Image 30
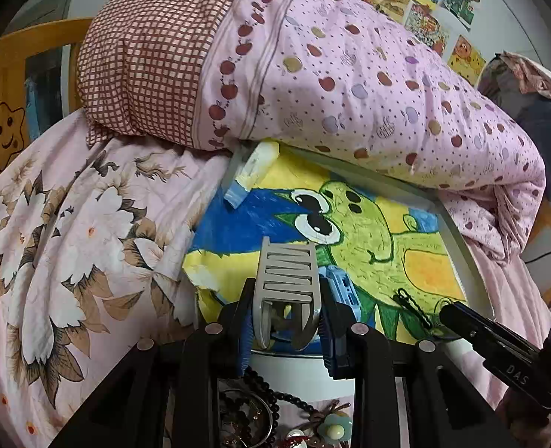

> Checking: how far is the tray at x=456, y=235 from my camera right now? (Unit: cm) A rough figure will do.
Roughly 28 cm.
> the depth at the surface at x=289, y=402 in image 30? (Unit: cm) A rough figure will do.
Looks like 12 cm.
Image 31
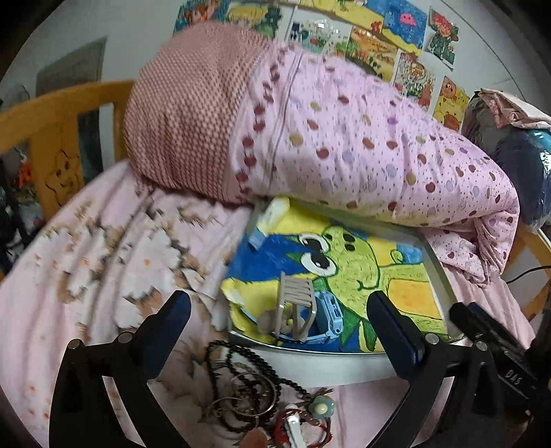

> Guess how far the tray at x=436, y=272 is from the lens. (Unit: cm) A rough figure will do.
That's 31 cm.
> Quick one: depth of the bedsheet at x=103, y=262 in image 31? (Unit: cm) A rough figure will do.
Looks like 19 cm.
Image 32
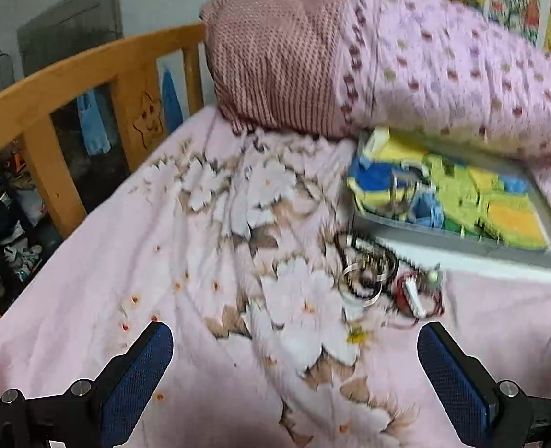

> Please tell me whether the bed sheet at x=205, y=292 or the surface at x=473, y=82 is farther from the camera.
That would be the surface at x=473, y=82.
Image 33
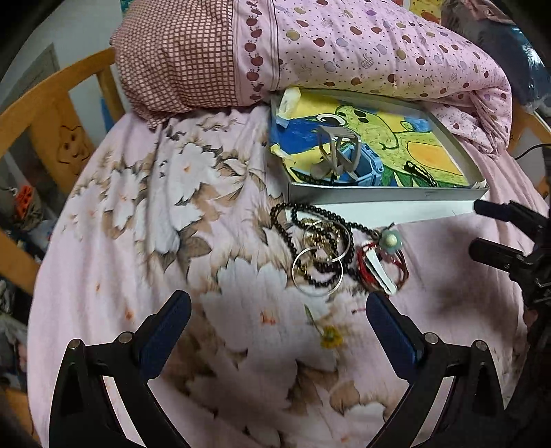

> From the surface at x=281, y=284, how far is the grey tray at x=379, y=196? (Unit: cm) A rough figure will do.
Roughly 15 cm in a straight line.
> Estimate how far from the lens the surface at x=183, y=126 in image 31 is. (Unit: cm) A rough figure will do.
It's 26 cm away.
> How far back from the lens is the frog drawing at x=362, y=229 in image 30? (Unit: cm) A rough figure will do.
About 27 cm from the camera.
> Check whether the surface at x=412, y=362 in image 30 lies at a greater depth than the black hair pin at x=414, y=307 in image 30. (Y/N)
N.
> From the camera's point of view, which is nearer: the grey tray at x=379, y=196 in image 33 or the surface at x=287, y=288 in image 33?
That's the surface at x=287, y=288 in image 33.
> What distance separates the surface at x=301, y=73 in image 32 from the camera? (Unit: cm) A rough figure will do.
The camera is 43 cm from the surface at x=301, y=73 in image 32.
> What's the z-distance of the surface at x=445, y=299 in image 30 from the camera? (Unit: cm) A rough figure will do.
The depth is 22 cm.
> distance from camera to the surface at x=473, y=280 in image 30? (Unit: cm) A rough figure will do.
That's 23 cm.
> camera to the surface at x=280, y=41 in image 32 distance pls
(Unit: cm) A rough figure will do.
Its depth is about 42 cm.
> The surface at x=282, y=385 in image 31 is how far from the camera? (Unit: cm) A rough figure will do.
I'd say 16 cm.
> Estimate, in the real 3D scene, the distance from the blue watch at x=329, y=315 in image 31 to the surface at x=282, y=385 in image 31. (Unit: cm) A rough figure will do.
It's about 8 cm.
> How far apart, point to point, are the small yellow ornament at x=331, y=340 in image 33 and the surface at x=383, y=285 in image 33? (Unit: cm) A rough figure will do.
roughly 7 cm
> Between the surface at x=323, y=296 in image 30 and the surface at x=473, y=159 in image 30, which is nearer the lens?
The surface at x=323, y=296 in image 30 is closest.
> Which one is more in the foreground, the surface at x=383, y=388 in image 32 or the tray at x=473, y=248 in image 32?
It looks like the surface at x=383, y=388 in image 32 is nearer.
